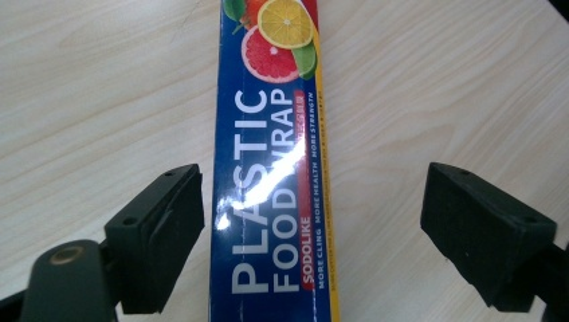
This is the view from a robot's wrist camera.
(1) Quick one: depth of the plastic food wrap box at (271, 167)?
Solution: ~122mm
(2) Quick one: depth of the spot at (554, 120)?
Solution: ~234mm
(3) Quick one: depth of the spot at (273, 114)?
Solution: ~128mm
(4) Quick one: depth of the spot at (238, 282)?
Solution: ~108mm
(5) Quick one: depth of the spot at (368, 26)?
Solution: ~223mm
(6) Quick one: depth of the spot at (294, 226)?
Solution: ~116mm
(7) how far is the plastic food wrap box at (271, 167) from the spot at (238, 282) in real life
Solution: ~46mm
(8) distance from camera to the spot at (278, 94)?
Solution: ~132mm
